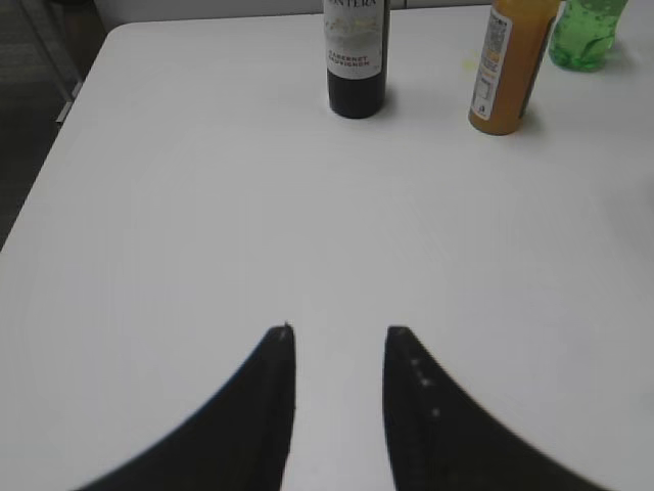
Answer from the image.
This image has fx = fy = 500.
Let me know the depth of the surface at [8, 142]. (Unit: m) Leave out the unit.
1.664
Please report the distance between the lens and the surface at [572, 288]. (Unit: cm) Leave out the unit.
37.9
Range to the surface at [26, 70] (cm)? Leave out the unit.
193.8
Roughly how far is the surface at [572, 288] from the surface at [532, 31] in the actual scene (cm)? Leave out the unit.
20.8
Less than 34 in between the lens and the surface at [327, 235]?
Yes
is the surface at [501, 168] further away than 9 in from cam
Yes
